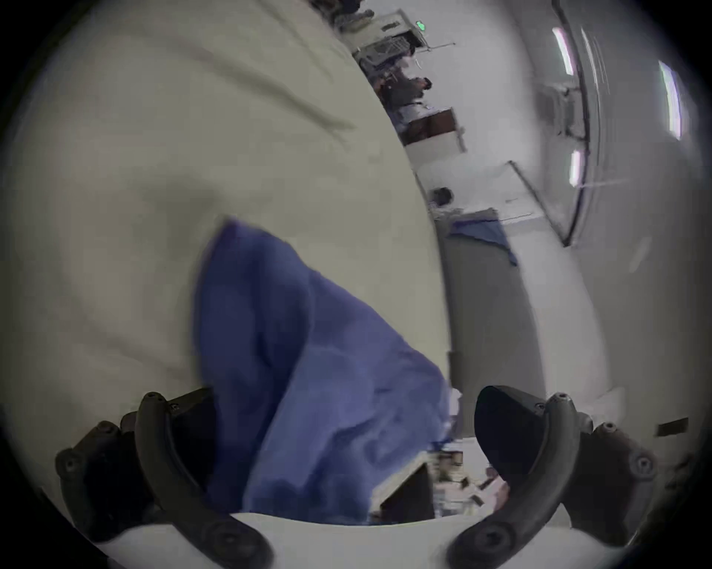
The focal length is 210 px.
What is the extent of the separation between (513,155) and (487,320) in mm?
8040

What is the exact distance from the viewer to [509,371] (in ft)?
2.627

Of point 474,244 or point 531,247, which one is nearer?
point 474,244

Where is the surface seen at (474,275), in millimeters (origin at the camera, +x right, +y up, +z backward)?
(716, 56, -1150)

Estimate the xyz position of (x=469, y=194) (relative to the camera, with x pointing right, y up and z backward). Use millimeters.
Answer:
(4442, 3553, -7046)

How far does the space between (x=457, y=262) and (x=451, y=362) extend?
2.075 ft

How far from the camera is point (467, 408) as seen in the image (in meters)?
0.807

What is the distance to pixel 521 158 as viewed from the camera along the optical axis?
5.153 metres

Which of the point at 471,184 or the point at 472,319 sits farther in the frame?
the point at 471,184

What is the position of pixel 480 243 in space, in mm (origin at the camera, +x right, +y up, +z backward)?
(820, 276, -1232)

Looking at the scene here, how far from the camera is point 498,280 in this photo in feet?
3.480

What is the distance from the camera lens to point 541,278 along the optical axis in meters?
5.417

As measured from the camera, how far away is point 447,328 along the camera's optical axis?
107.3cm

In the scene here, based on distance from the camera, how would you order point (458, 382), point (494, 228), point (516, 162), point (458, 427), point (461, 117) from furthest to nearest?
point (516, 162)
point (461, 117)
point (494, 228)
point (458, 382)
point (458, 427)

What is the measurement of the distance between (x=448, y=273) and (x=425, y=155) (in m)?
6.794

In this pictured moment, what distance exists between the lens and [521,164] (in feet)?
17.559

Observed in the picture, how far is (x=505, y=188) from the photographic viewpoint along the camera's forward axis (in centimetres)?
639.1

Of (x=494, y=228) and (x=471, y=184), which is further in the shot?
(x=471, y=184)

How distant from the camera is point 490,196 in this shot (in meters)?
6.887

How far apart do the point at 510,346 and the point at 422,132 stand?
23.670ft

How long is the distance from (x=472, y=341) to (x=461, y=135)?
7295mm

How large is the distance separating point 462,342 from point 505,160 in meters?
8.101

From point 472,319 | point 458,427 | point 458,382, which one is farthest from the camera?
point 472,319
